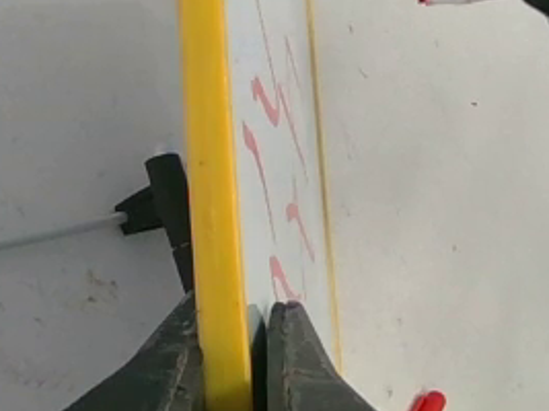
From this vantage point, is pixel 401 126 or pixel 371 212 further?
pixel 401 126

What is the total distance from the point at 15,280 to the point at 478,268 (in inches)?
13.51

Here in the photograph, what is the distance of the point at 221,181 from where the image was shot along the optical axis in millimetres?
117

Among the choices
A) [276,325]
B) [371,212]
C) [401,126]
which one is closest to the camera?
[276,325]

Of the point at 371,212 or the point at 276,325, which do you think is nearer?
the point at 276,325

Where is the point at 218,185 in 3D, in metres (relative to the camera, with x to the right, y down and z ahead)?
(-0.007, -0.003, 0.117)

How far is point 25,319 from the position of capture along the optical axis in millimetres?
315

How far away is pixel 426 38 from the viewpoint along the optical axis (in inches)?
24.37

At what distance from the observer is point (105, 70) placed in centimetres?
38.1

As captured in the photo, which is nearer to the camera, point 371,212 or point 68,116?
point 68,116

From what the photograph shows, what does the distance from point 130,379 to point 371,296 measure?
0.38m

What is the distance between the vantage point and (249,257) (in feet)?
0.40

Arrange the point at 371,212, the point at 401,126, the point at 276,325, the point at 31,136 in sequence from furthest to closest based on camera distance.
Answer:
the point at 401,126 → the point at 371,212 → the point at 31,136 → the point at 276,325

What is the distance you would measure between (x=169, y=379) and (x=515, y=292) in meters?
0.54

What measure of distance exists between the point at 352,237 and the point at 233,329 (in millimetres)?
370

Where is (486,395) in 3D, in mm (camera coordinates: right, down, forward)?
(128, 115, 537)

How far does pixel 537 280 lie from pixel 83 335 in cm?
40.3

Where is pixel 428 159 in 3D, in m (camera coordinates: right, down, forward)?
(0.098, -0.029, 0.568)

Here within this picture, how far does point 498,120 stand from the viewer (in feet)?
2.20

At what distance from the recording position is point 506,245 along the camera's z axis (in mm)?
617

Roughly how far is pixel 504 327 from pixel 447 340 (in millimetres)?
78

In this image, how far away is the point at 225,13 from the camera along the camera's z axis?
0.12 meters

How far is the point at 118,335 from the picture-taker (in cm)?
34.3
